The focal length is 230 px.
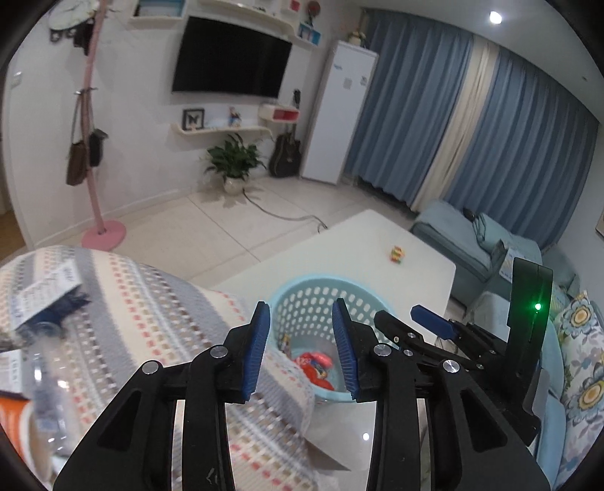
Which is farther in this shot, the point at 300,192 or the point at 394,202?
the point at 394,202

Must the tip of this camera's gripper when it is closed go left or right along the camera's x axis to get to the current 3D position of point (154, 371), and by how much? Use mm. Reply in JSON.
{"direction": "left", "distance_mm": 51}

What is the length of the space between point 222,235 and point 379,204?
1.90 meters

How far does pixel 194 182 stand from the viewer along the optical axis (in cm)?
179.5

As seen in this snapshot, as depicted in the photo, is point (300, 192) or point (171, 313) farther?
point (300, 192)

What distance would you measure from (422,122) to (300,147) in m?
1.43

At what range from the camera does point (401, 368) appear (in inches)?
2.54

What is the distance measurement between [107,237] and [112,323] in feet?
4.78

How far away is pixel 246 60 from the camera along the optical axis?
1.36 m

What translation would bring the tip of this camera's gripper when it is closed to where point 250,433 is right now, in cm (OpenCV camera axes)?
(-4.7, 13.1, 2.7)

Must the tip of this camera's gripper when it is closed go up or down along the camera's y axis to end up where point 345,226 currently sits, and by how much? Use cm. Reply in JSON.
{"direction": "up", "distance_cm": 15.5}

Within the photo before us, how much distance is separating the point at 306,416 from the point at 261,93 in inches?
86.65

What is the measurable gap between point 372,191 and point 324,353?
260.6 cm

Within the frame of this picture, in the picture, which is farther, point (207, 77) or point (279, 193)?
point (279, 193)

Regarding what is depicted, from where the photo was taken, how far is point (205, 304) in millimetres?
256

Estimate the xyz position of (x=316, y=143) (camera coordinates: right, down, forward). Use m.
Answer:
(0.143, -1.157, 2.347)

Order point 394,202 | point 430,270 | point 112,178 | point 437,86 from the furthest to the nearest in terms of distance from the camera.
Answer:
1. point 394,202
2. point 437,86
3. point 112,178
4. point 430,270

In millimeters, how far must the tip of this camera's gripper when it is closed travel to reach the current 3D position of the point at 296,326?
412

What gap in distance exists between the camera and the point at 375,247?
107.9 cm

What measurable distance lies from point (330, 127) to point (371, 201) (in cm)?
98.0

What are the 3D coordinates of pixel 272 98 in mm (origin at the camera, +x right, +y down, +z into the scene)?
(-288, -1424, 1829)

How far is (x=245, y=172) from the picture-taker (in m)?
1.84

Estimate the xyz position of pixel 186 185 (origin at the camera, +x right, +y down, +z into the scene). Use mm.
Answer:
(-996, -546, 1748)

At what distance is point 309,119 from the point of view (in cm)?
243.0

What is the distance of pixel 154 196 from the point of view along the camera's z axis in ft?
5.10

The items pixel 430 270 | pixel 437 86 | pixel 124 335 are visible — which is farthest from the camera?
pixel 437 86

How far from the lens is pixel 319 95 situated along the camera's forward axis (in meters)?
2.12
